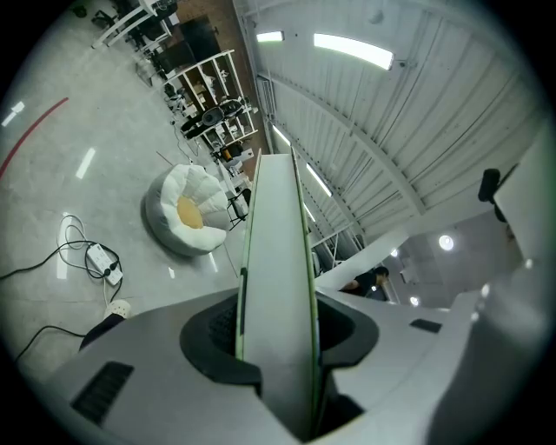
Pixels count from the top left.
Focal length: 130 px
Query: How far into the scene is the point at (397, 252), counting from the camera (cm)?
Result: 263.0 cm
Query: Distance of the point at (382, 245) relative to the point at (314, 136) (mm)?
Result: 3273 mm
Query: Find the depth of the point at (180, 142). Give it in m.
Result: 2.057 m
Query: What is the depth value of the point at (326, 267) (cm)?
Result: 239.7 cm
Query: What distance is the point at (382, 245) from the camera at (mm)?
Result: 1726 mm
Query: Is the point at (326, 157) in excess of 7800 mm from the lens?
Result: no
